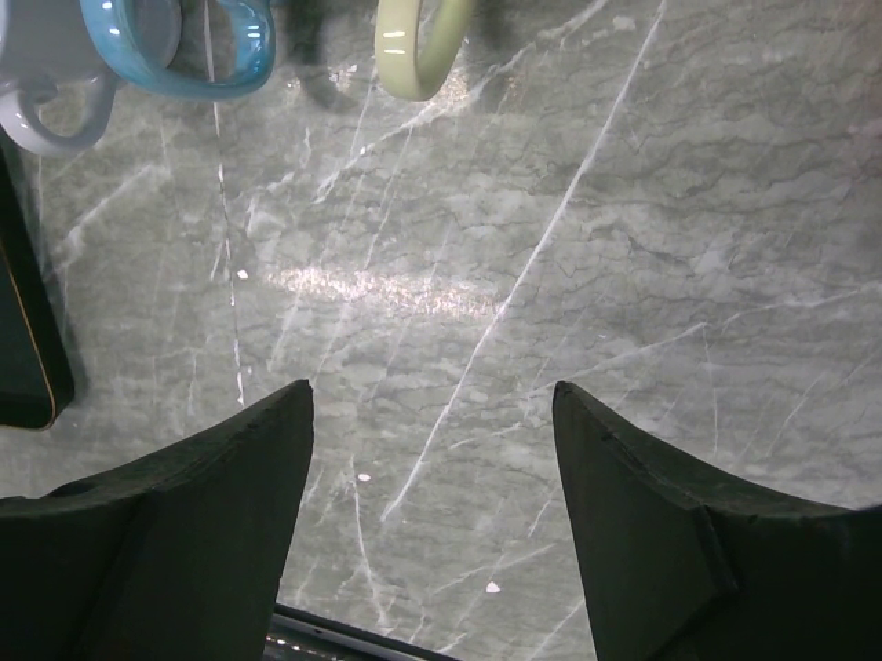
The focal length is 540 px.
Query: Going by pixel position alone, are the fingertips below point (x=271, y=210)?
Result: Yes.
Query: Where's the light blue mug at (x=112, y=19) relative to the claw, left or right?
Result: To reach the light blue mug at (x=112, y=19), the hand has to go left.
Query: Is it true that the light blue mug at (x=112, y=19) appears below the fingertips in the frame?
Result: No.
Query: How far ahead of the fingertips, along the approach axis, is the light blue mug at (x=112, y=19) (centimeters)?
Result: Along where the gripper points, the separation between its tips and the light blue mug at (x=112, y=19) is 10.0 cm.
